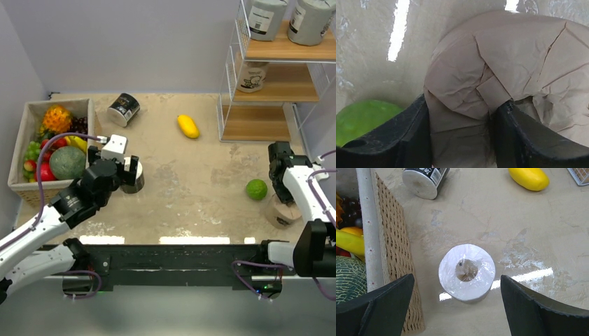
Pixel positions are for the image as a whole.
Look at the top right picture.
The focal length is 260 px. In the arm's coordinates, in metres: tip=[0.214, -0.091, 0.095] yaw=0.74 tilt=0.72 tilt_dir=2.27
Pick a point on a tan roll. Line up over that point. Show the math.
Tan roll: at (548, 81)
Where the gripper would land: (465, 96)
Gap right in the image ≈ 0.038 m
Gap up in the image ≈ 0.015 m
Image right, in the arm's axes = (cos(yaw), sin(yaw)) = (cos(0.74), sin(0.74)) = (0.738, 0.674)
Image up, in the arm's axes = (-sin(yaw), cos(yaw)) = (-0.674, 0.738)
Move = gap right × image right + gap up × image up = 0.038 × (0.738, 0.674) + 0.015 × (-0.674, 0.738) = (0.018, 0.037) m
Goal = tip + move = (0.214, -0.091) + (0.018, 0.037) = (0.232, -0.054) m
Length of the move = √(0.018² + 0.037²) = 0.041 m
Lined up to begin with (within 0.02 m)? 0.041 ≥ 0.02, so no
